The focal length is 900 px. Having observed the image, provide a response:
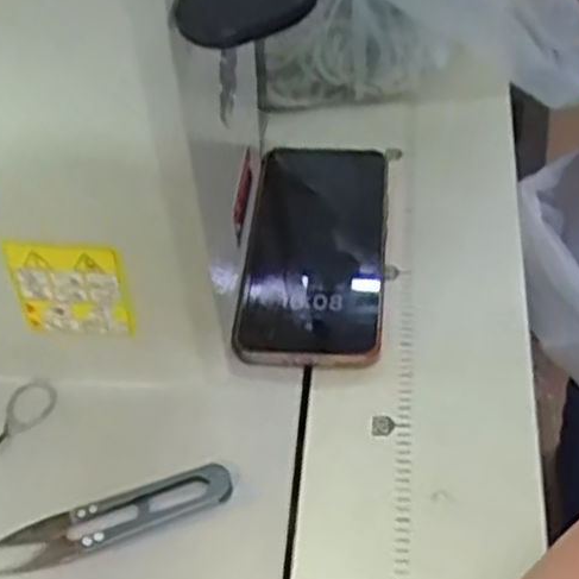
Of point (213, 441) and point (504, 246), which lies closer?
point (213, 441)

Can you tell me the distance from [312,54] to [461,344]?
9.11 inches

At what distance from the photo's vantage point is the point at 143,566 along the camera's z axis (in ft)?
1.297

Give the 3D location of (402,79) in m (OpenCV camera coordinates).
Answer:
(0.074, -0.137, 0.582)

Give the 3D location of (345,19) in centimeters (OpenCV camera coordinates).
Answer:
(3.5, -16.9, 56.6)

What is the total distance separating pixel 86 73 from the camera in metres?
0.318

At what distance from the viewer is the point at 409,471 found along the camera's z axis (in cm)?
41.8

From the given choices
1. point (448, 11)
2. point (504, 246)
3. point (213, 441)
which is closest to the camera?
point (213, 441)

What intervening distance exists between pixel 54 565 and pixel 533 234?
15.47 inches

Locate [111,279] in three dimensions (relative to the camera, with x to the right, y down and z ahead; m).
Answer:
(-0.076, -0.004, 0.397)

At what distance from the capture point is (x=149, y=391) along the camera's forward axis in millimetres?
447

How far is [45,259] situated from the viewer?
390mm

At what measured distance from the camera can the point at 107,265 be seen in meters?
0.390

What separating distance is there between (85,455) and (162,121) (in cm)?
17.9

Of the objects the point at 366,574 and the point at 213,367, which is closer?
the point at 366,574

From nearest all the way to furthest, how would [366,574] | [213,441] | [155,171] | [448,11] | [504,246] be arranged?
[155,171] → [366,574] → [213,441] → [504,246] → [448,11]

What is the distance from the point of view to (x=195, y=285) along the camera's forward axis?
40.4 cm

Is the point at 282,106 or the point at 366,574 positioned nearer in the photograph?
the point at 366,574

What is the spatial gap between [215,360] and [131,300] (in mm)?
57

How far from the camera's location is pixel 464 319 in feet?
1.513

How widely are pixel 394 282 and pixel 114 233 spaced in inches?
6.93

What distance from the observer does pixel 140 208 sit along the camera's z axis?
362mm

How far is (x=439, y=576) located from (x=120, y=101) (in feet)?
0.779
